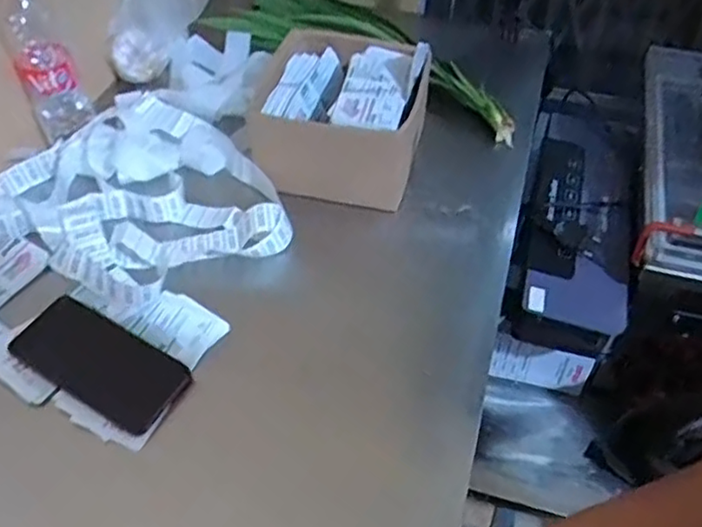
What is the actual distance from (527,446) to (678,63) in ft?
1.710

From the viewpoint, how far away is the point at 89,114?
81.4cm

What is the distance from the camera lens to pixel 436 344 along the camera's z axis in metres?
0.769

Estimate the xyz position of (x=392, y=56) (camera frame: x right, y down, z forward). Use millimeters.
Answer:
(50, -250, 792)

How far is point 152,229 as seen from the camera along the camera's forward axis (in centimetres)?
74.9

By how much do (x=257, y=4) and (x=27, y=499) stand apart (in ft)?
2.589

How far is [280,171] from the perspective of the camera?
76.5 centimetres

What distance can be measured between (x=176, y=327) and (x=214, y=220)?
15.7 centimetres

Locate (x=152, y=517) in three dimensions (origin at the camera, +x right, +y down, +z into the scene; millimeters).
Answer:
(-191, 245, 633)

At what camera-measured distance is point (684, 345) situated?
71.0 centimetres

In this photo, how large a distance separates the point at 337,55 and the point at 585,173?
0.339 metres

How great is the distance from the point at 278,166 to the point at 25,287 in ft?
0.976

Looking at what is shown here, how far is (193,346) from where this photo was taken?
634 mm

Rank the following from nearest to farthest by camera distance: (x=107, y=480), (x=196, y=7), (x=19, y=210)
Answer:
(x=107, y=480) → (x=19, y=210) → (x=196, y=7)

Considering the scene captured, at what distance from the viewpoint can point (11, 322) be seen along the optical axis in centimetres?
65.0

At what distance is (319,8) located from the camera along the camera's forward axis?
1.053 metres

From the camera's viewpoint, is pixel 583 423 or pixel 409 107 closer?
pixel 409 107

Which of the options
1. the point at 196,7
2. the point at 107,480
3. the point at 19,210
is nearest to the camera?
the point at 107,480

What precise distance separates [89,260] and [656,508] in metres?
0.536

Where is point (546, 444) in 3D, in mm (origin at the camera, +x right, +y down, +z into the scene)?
(247, 228, 824)

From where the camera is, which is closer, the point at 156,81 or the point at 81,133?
the point at 81,133

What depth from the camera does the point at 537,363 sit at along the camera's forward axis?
0.794 metres
